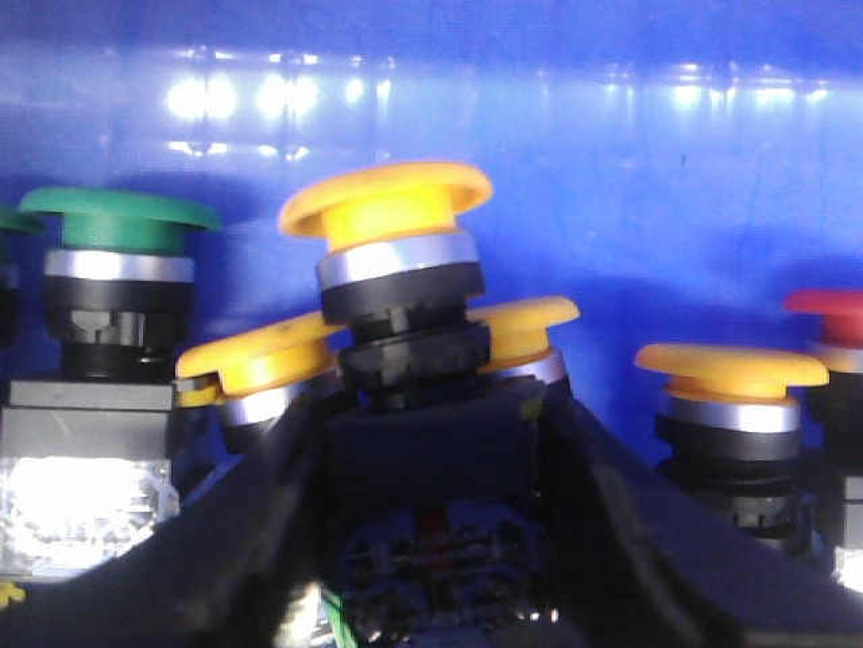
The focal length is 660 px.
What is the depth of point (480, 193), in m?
0.13
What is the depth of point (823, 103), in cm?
17.2
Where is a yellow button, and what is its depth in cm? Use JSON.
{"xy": [411, 199], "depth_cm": 11.3}
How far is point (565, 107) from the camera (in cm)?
17.2
